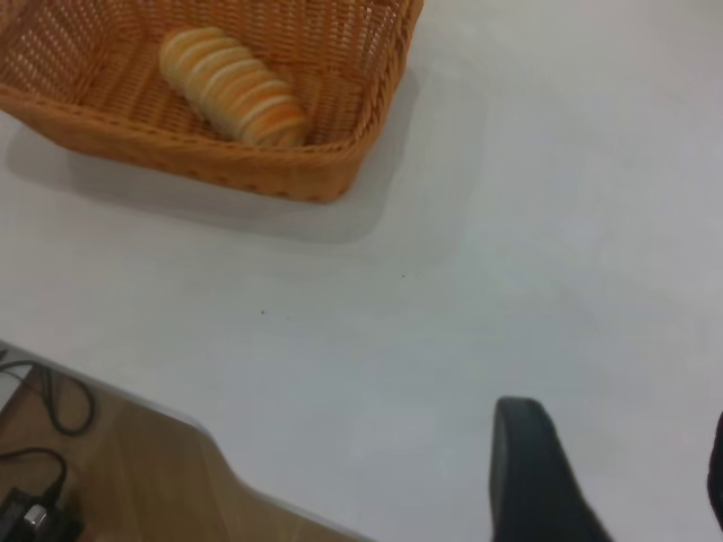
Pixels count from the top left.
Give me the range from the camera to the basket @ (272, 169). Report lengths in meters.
Roughly 0.45 meters from the viewpoint.
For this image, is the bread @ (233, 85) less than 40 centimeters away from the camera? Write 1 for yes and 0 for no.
0
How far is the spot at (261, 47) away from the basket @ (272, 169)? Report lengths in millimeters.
178 millimeters or so.
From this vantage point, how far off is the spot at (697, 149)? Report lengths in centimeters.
Depth: 55 centimeters.
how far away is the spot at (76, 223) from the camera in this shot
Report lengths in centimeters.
50 centimeters or so.
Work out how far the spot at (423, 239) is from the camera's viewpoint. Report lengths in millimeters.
I'd estimate 503 millimeters.
